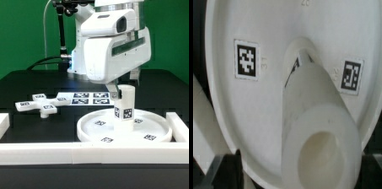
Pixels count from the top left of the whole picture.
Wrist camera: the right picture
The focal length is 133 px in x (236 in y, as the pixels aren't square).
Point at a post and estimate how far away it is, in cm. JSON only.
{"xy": [319, 126], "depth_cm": 6.8}
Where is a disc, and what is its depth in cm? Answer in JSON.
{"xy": [269, 101], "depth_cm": 16.5}
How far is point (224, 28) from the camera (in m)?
0.142
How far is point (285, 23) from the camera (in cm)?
14.6
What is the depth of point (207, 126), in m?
0.159
